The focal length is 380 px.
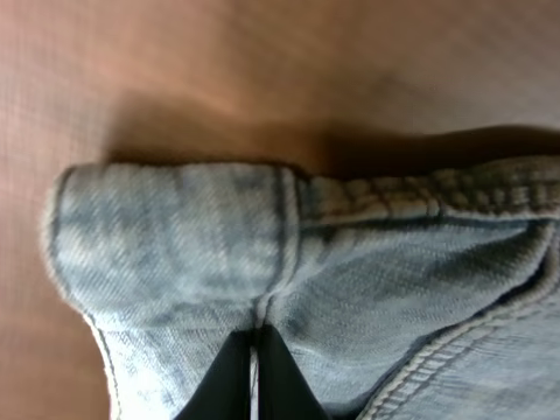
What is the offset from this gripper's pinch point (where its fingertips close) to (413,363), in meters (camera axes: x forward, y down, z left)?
(0.012, 0.009, -0.044)

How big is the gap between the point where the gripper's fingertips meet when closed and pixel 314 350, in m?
0.02

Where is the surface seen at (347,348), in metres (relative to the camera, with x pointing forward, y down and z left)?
(0.098, 0.035, -0.017)

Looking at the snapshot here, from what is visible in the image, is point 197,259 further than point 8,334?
No

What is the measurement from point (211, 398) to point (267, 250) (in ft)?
0.09

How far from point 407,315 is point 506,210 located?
3.2 cm

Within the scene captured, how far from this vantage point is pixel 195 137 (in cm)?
6.9

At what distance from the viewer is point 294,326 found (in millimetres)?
92

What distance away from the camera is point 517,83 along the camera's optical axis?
0.07 m

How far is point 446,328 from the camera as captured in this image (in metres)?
0.10

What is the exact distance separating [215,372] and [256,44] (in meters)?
0.06

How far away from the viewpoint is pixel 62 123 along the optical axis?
0.07 metres

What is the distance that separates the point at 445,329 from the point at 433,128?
0.05m

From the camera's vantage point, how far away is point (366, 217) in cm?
7.4

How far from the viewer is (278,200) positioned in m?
0.07

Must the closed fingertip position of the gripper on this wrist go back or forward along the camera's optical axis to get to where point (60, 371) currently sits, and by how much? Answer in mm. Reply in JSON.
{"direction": "forward", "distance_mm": 18}

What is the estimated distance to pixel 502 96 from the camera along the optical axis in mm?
68

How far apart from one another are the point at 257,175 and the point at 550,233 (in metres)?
0.06

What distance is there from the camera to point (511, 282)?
0.08 meters

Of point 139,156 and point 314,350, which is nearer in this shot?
point 139,156

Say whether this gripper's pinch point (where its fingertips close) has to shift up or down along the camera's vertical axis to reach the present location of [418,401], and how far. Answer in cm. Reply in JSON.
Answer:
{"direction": "down", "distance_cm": 2.5}

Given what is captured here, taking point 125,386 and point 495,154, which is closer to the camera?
point 495,154

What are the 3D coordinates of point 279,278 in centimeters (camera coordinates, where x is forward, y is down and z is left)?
(7.6, 1.4, 0.0)

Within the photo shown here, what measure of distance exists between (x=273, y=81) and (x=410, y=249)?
4.4 centimetres

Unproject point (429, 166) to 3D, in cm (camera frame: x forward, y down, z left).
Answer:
(7.5, -0.9, -2.9)
